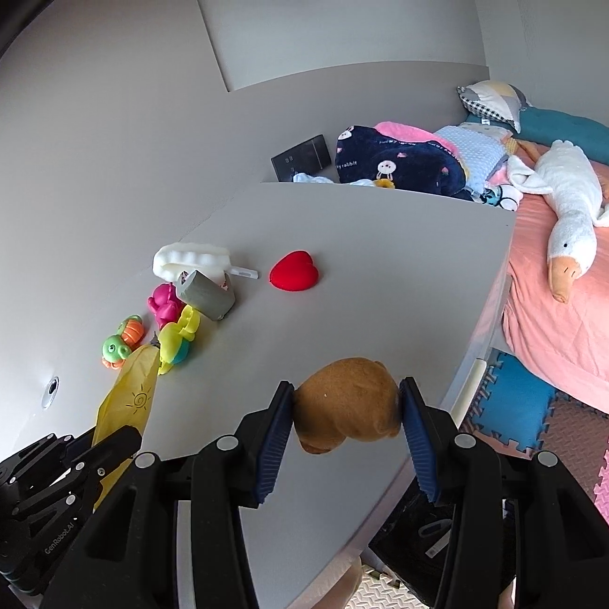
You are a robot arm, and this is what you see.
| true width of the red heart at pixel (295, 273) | 4 centimetres |
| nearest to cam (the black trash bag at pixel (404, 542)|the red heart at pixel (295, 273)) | the red heart |
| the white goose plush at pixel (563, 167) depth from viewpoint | 66 centimetres |
